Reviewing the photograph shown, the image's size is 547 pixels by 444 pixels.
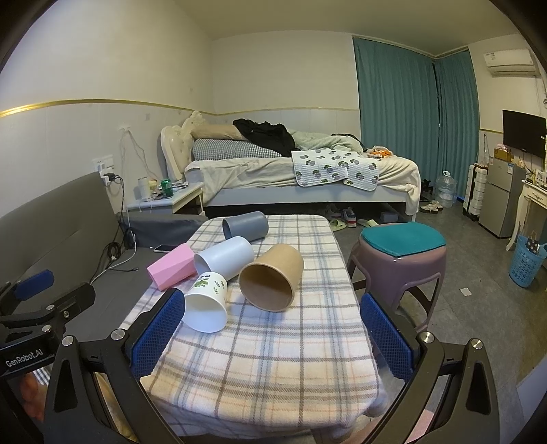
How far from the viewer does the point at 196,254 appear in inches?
14.14

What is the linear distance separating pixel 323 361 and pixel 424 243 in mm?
531

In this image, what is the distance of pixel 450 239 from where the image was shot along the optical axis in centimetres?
140.8

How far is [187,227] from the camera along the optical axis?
90.3 cm

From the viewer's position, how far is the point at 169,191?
1.14 m

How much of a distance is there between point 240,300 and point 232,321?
49 millimetres

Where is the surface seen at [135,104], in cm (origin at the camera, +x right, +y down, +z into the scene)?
(-98.4, -89.3, 106.9)

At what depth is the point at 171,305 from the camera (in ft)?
0.29

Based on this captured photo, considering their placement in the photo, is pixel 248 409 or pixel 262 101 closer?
pixel 248 409

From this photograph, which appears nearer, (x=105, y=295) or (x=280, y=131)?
(x=105, y=295)

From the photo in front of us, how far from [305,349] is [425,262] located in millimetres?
464

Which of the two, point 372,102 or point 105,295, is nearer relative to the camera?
point 105,295

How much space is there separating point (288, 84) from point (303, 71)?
12.01 inches

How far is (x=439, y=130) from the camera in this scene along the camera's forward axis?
8.057ft

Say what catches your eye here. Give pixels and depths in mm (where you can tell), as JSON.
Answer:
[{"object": "wall television", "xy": [523, 133]}, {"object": "purple stool", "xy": [400, 260], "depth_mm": 490}, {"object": "small fridge", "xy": [501, 202]}, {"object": "dark floor", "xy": [479, 324]}]

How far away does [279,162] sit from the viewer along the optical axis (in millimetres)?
1553

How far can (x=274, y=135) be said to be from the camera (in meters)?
1.72

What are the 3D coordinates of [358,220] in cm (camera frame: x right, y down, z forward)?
(76.0, -8.0, 179.1)
